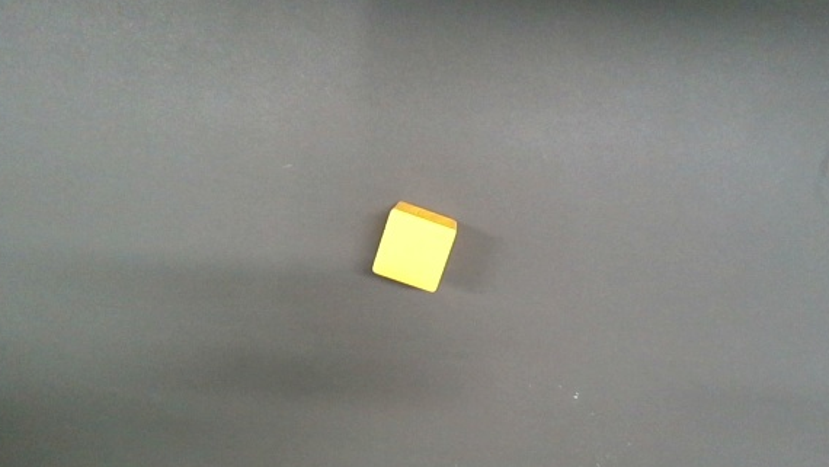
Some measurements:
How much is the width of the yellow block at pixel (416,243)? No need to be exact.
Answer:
5 cm
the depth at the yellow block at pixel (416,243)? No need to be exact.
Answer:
41 cm
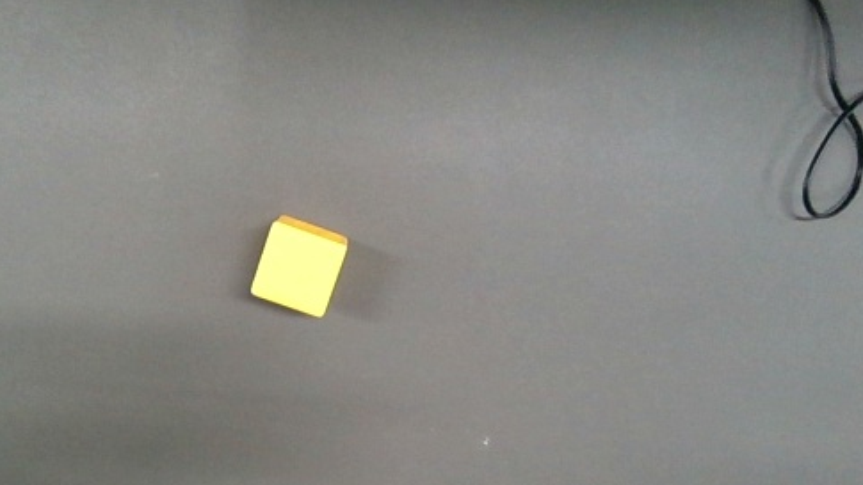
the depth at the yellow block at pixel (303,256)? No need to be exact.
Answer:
44 cm
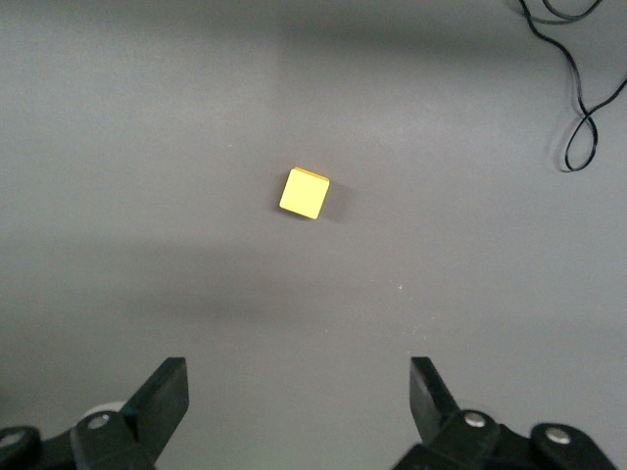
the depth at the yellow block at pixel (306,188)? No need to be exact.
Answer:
47 cm
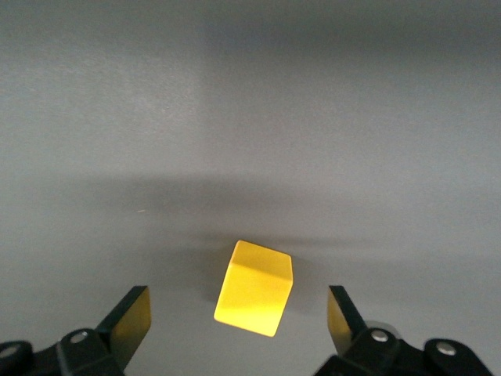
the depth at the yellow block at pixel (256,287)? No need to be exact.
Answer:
22 cm
